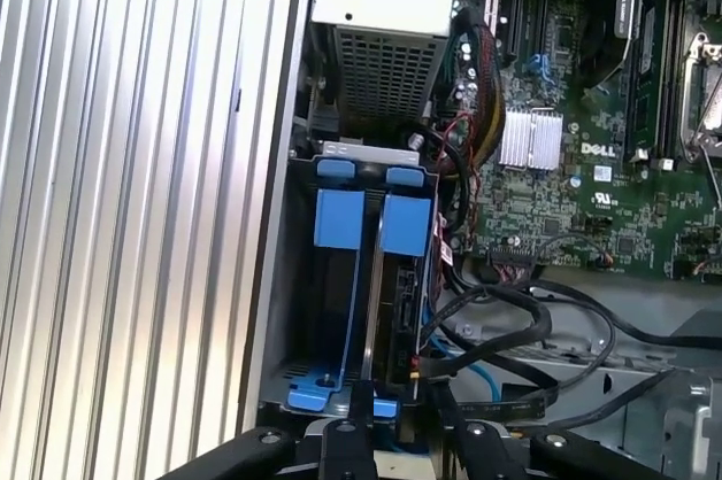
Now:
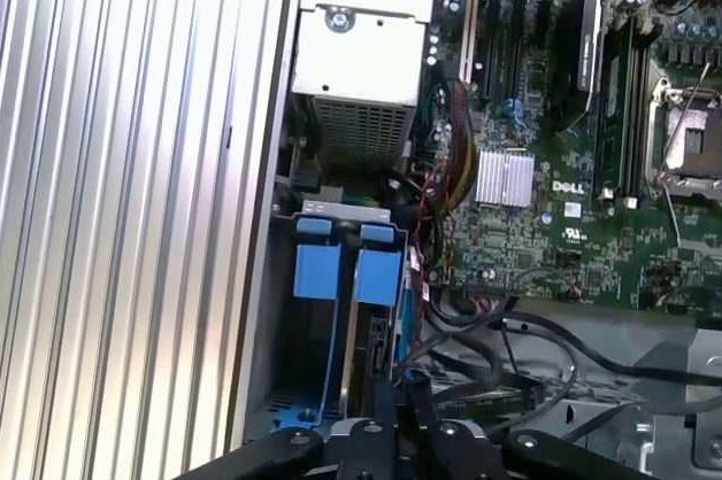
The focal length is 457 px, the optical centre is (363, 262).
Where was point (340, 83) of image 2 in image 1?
[364, 13]
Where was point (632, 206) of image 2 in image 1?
[669, 167]
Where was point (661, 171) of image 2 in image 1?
[698, 132]
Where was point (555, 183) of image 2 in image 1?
[584, 145]
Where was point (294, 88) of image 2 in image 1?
[314, 18]
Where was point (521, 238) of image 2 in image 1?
[548, 203]
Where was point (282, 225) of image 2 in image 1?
[300, 174]
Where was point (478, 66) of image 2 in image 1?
[503, 20]
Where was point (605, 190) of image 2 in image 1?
[639, 150]
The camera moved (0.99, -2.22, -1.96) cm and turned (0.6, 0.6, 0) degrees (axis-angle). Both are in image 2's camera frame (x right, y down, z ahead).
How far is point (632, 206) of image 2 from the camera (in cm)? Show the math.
Same point in image 1: (669, 167)
Lens distortion: small
With the camera's turn undone = (669, 167) rotated by (-0.6, -0.6, 0) degrees = (661, 173)
Parallax in y = 173 - 206 = -33 px
Pixels from centre = 173 - 262 = -89 px
Depth = (focal length × move down - pixels from centre × move ahead) / parallax = (457 × (-2.22) - (-89) × (-1.96)) / (-33) = (-1014.54 - 174.44) / (-33) = -1188.98 / (-33) = 36.0 cm
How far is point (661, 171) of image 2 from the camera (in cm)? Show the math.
Same point in image 1: (698, 132)
Lens distortion: small
With the camera's turn undone = (698, 132) rotated by (-0.6, -0.6, 0) degrees = (690, 138)
Parallax in y = 138 - 171 = -33 px
Pixels from centre = 138 - 262 = -124 px
Depth = (focal length × move down - pixels from centre × move ahead) / parallax = (457 × (-2.22) - (-124) × (-1.96)) / (-33) = (-1014.54 - 243.04) / (-33) = -1257.58 / (-33) = 38.1 cm
